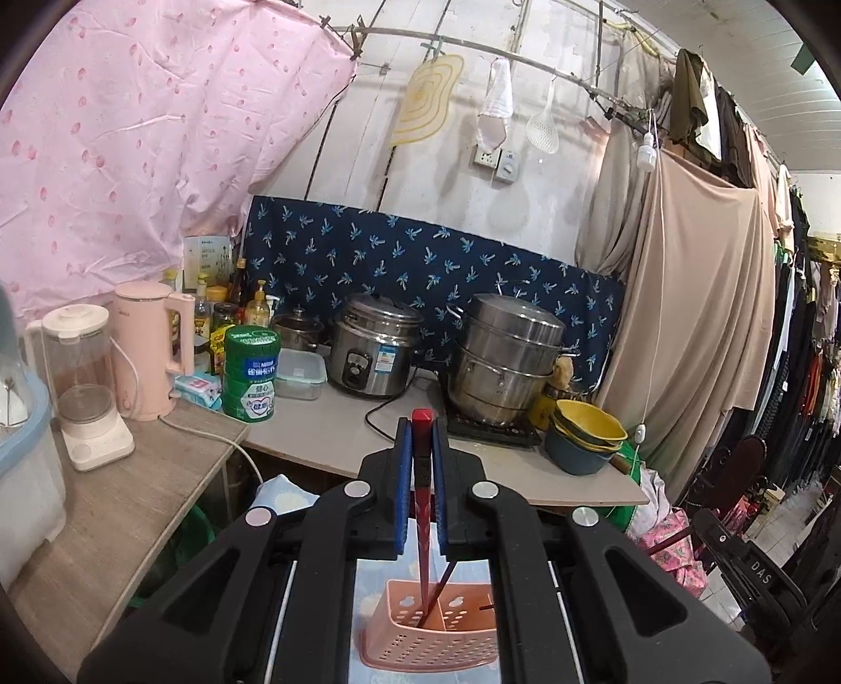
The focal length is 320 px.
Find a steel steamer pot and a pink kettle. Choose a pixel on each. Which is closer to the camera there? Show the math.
Steel steamer pot: pixel (509, 340), depth ≈ 76.9 cm
Pink kettle: pixel (147, 352), depth ≈ 41.8 cm
Depths: 41.8 < 76.9
Closer: pink kettle
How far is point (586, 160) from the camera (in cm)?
108.2
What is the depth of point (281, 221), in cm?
101.2
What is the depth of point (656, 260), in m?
0.928
